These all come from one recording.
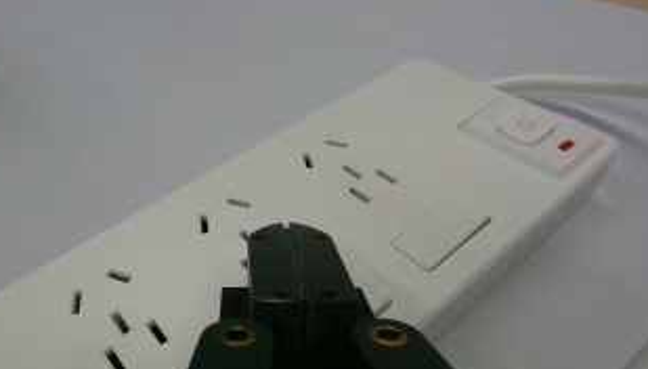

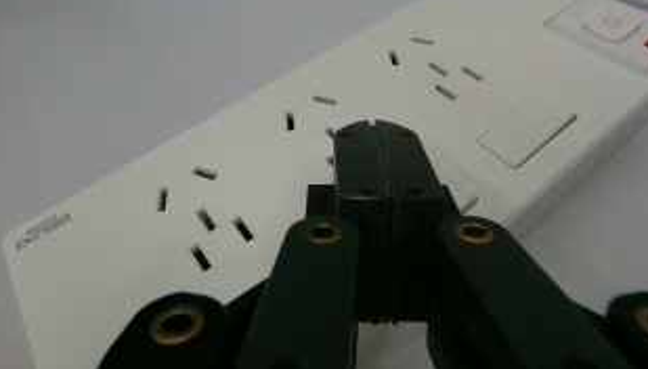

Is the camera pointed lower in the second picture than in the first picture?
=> Yes.
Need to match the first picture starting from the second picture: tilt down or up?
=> Up.
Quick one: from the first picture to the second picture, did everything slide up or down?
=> Up.
